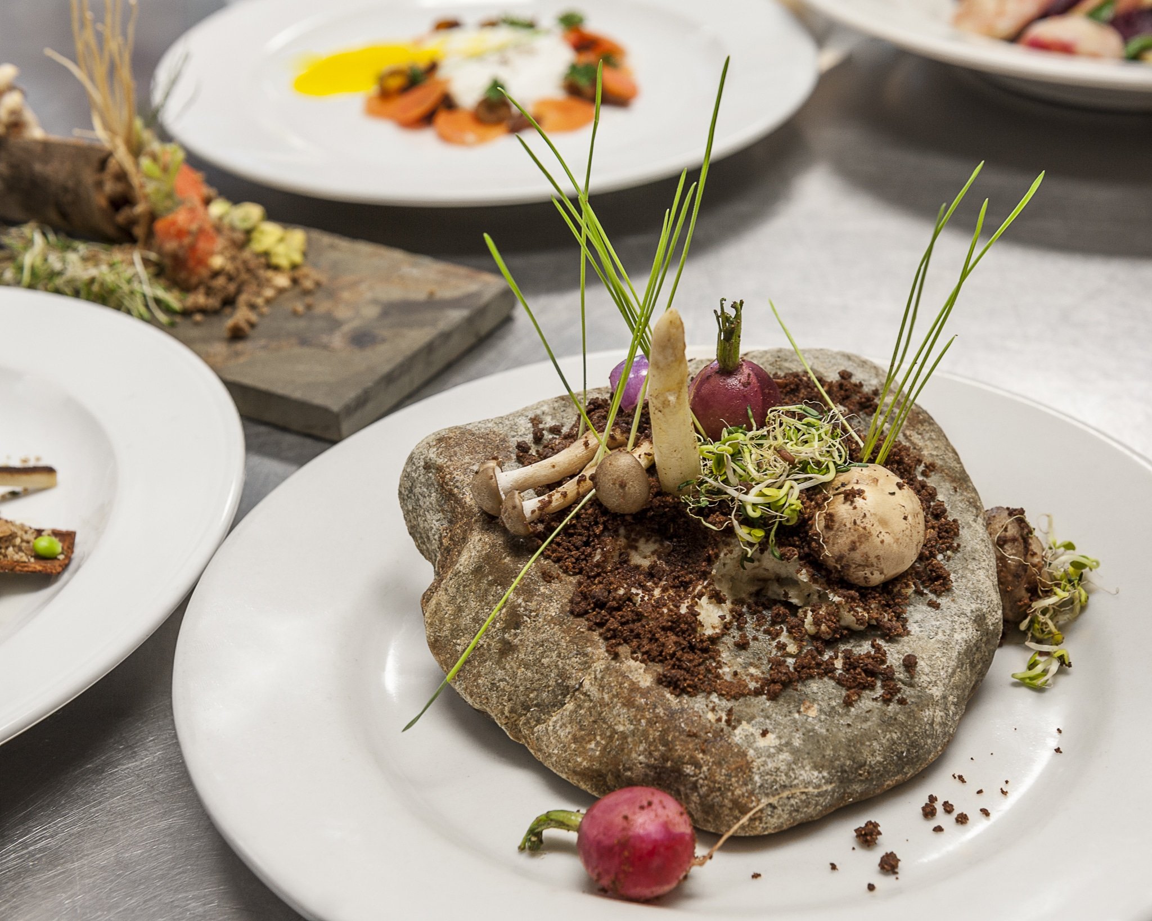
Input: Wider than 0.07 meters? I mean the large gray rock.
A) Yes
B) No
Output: A
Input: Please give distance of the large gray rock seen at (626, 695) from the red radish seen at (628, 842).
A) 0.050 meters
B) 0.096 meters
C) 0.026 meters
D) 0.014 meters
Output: A
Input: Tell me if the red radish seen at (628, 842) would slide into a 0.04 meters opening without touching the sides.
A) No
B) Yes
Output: B
